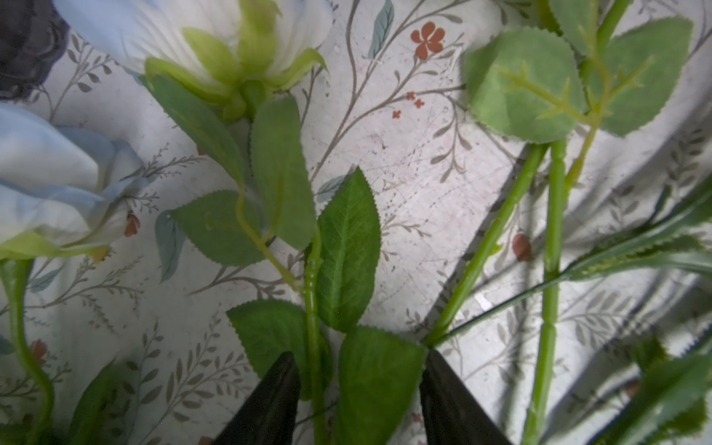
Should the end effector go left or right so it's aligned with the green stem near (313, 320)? left
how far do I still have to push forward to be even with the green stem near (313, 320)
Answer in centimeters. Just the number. 1.4
